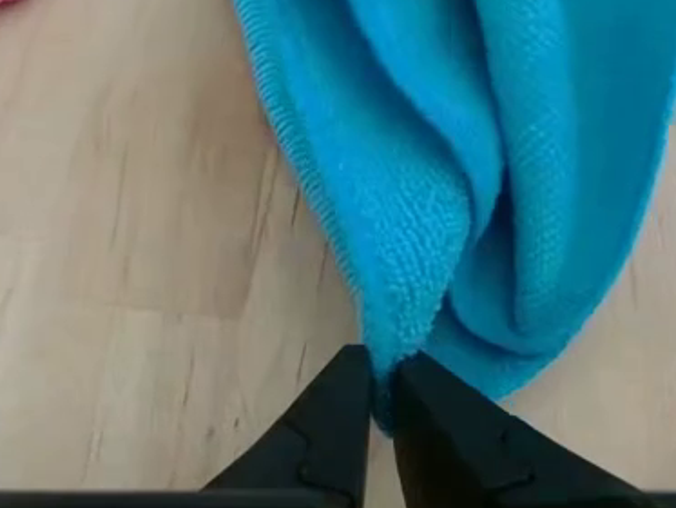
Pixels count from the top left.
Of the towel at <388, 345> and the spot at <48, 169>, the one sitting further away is the spot at <48, 169>.
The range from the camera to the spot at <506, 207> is 12 centimeters.
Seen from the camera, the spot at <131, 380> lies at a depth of 12 centimeters.
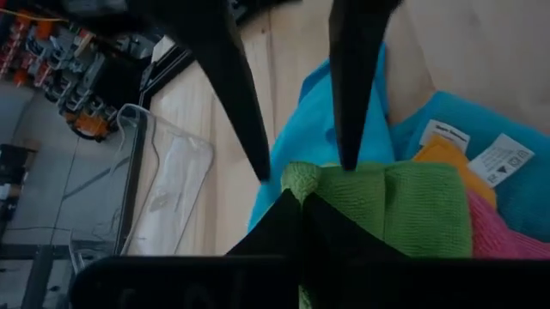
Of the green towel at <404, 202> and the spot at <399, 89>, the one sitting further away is the spot at <399, 89>.
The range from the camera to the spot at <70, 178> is 403 centimeters.
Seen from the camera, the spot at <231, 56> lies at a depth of 9 centimeters.
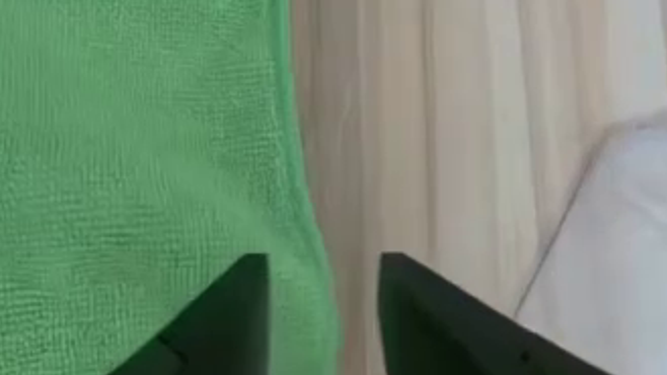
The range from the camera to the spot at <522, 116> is 23 centimeters.
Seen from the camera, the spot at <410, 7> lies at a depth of 22 centimeters.
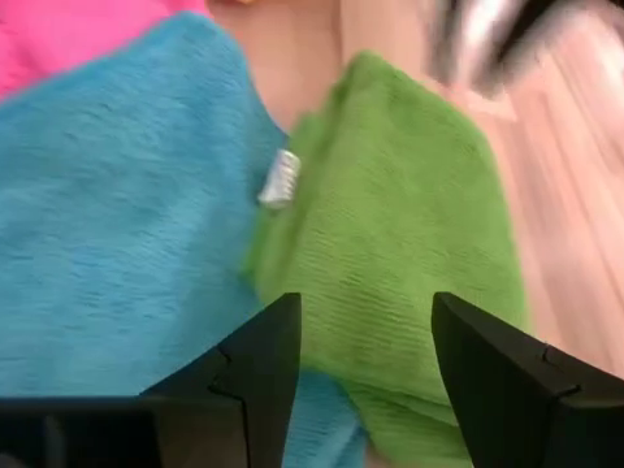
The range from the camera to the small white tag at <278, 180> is 17 centimeters.
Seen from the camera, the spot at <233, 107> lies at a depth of 18 centimeters.
